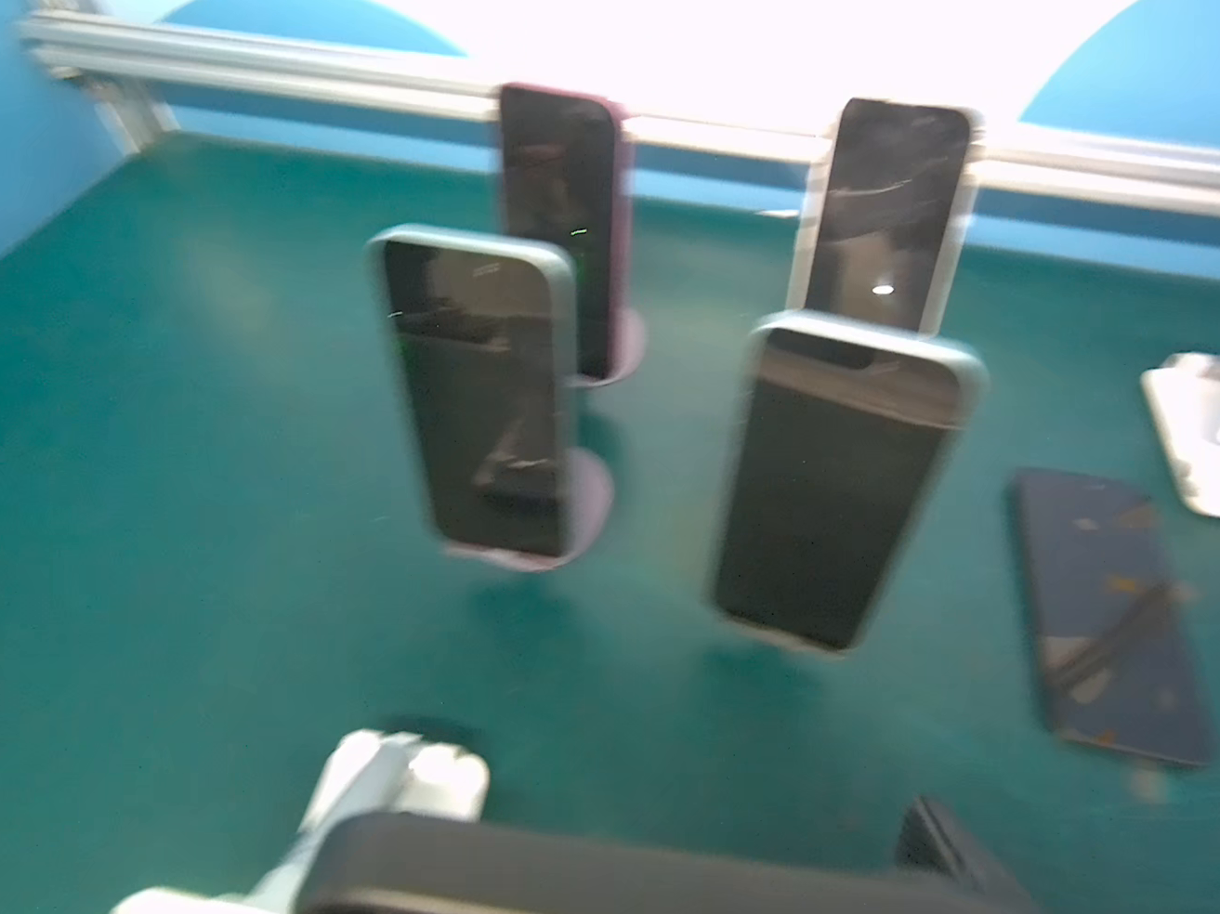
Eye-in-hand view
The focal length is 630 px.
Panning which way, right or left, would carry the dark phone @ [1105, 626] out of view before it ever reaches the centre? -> left
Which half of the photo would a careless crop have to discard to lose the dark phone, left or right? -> right
